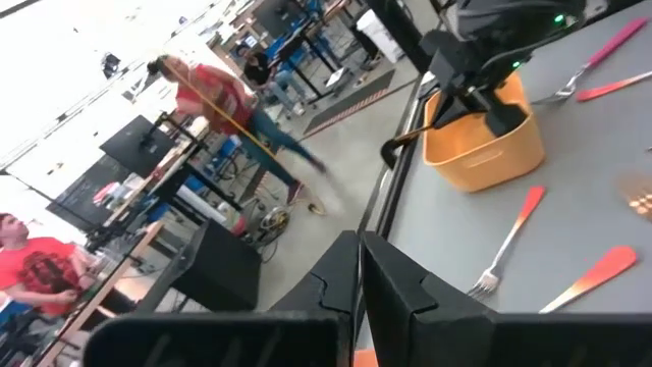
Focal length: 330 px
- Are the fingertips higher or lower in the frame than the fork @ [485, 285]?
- higher
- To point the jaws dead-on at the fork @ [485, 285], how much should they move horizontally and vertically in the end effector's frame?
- 16.1 cm right, 16.9 cm down
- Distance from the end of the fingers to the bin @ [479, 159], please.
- 35.2 cm
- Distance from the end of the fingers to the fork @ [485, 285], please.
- 31.1 cm
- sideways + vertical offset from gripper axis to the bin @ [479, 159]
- 17.6 cm right, 5.3 cm down
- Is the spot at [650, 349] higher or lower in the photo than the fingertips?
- lower
